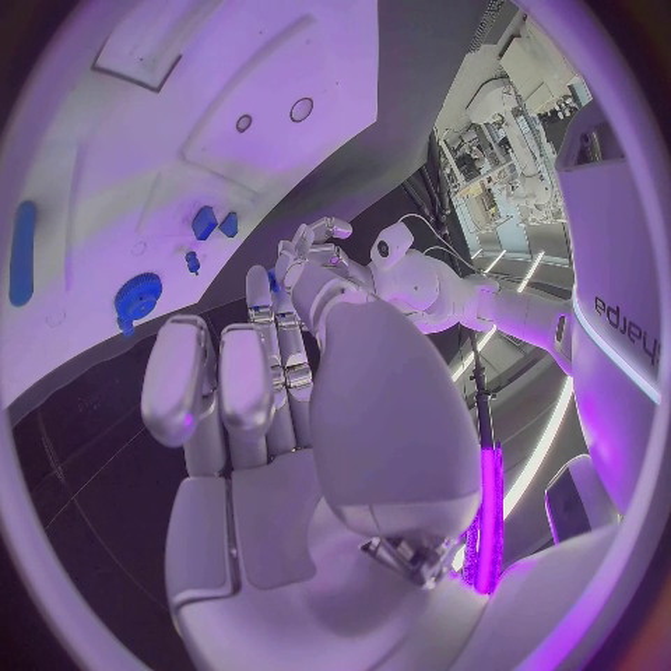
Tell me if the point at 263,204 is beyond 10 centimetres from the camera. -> yes
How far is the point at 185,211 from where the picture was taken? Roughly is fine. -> about 12 centimetres
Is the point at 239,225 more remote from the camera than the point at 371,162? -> no
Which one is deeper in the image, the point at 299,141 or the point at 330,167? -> the point at 330,167
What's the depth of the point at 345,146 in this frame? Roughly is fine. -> about 20 centimetres
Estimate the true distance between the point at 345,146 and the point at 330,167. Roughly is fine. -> about 4 centimetres
